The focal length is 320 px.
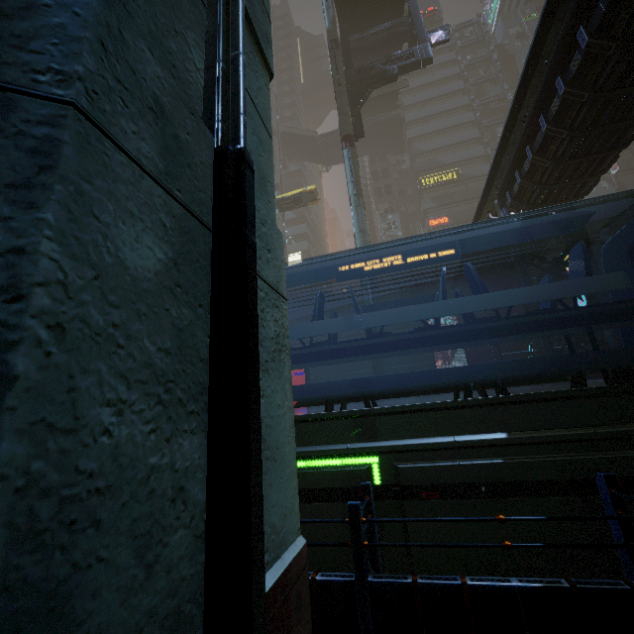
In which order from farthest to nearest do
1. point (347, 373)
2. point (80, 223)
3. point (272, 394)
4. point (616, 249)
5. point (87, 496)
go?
point (347, 373) > point (616, 249) > point (272, 394) > point (80, 223) > point (87, 496)

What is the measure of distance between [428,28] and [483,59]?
36.2ft

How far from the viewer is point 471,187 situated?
41.1 meters

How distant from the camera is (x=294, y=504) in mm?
2174

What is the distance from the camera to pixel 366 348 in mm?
5512

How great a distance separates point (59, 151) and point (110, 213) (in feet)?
0.66

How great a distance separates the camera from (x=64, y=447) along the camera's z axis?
806 millimetres

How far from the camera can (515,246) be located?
14820 mm

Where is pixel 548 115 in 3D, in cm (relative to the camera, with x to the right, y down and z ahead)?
(771, -672, 1057)

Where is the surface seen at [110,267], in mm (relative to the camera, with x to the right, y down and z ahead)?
(-669, -159, 1026)

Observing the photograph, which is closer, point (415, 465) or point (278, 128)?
point (415, 465)

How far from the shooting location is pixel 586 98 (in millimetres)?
9234

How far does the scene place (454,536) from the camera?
12.2 ft

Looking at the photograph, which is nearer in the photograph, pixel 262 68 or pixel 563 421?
pixel 262 68

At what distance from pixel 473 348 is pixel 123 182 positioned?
95.9ft

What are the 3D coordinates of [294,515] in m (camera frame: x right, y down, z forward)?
(-0.15, 1.34, 2.14)

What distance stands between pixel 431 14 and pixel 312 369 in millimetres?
59576

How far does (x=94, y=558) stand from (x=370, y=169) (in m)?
52.5

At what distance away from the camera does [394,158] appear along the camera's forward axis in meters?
48.7

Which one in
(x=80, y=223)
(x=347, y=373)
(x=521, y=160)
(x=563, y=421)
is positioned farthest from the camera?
(x=347, y=373)

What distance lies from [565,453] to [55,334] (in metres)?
4.74

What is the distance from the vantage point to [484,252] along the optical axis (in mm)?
19453
